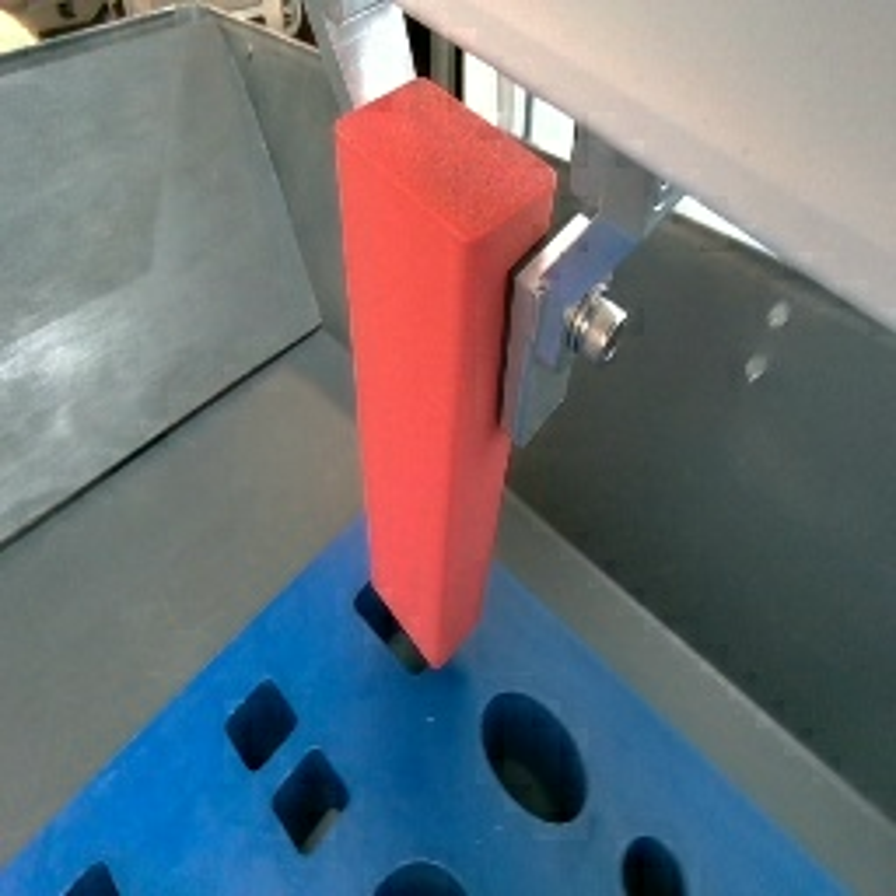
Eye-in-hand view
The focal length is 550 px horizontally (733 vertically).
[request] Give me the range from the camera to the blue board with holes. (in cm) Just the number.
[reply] 21.4
